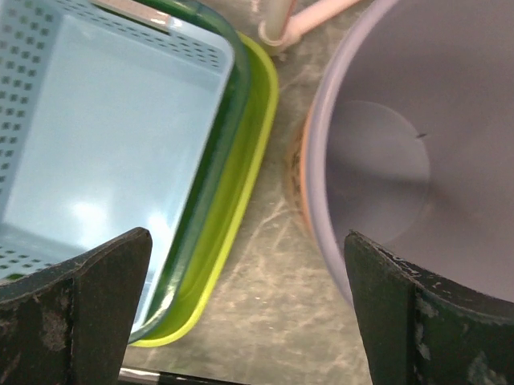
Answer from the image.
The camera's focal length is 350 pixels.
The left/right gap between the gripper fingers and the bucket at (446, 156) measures 23 cm right.
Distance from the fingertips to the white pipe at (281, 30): 30 cm.
